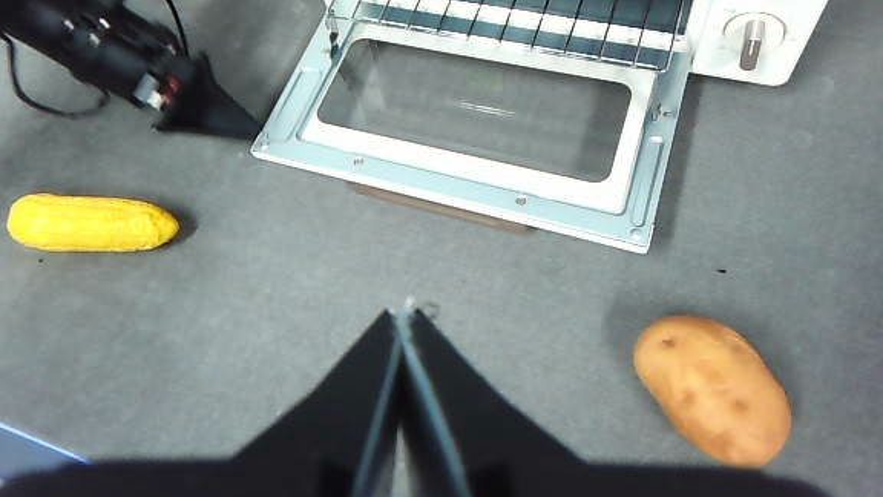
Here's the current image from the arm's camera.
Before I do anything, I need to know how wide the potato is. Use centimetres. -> 6.1 cm
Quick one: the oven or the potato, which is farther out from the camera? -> The oven
